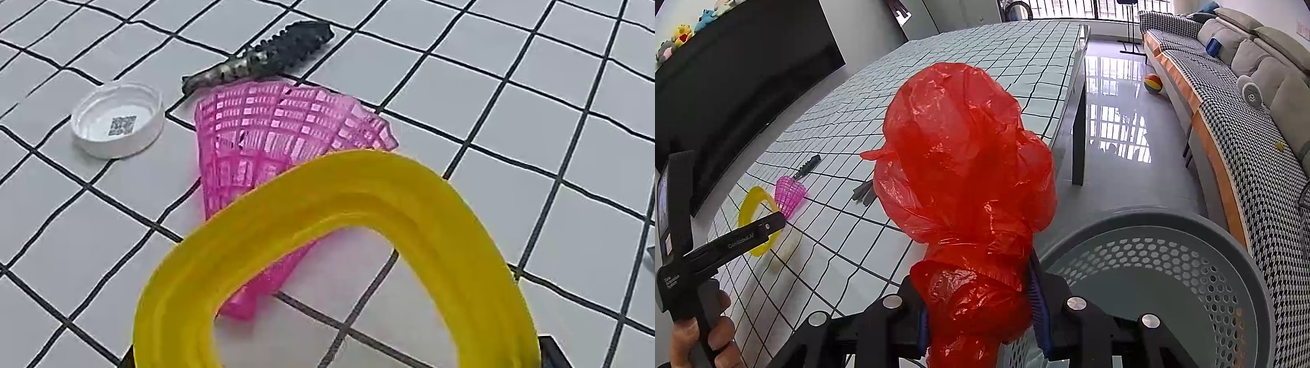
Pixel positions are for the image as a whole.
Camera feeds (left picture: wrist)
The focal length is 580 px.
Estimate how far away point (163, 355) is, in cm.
10.1
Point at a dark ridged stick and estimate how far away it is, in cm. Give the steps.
Location: (271, 53)
Endpoints: (181, 98), (333, 31)
Size in pixels = √((333 - 181)² + (98 - 31)²) = 166 px
Real size ≈ 7.5 cm
Distance from the camera = focal length · real size / size in pixels = 580 · 7.5 / 166 = 26.2 cm
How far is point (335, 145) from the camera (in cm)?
16.8
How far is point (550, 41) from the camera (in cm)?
27.2
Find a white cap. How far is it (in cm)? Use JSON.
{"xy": [117, 121], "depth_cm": 23.2}
